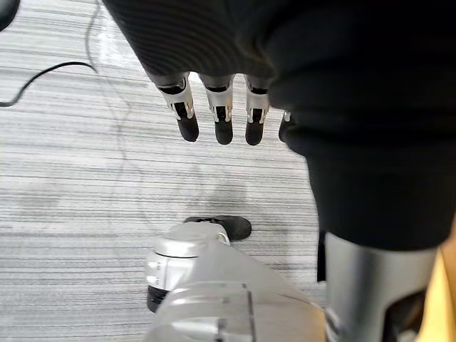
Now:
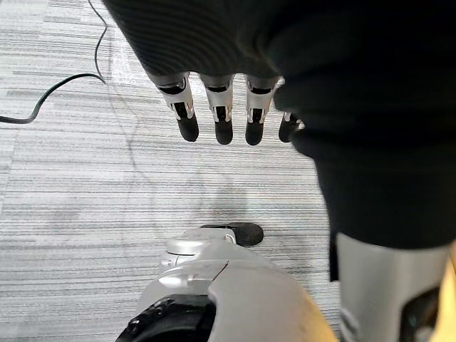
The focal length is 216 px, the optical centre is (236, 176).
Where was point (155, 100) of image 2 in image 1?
[143, 83]
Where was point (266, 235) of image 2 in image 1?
[254, 229]
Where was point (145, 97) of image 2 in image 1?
[133, 80]
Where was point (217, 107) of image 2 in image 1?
on the gripper
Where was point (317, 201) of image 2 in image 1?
[307, 196]
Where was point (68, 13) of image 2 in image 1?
out of view
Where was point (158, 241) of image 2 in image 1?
[142, 232]
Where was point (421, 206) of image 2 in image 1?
on the gripper
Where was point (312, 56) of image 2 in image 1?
on the gripper
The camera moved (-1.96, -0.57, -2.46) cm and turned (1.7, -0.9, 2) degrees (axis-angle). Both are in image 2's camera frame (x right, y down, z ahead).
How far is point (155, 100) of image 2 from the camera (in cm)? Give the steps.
Same point in image 1: (143, 83)
Lens distortion: small
Without the rotation = (143, 83) rotated by (-1.7, 0.9, -2) degrees = (145, 94)
Parallax in x = 145 - 155 = -10 px
Pixels from centre = 145 - 236 = -91 px
Depth = (focal length * move right - pixels from centre * move ahead) / parallax = (216 * (-1.96) - (-91) * (-2.46)) / (-10) = (-423.36 - 223.86) / (-10) = -647.22 / (-10) = 64.7 cm
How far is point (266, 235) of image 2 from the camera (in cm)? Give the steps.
Same point in image 1: (254, 229)
Lens distortion: small
Without the rotation = (254, 229) rotated by (-1.7, 0.9, -2) degrees = (260, 235)
Parallax in x = 260 - 266 = -6 px, too small to triangulate
Depth by eye ~ 59.2 cm
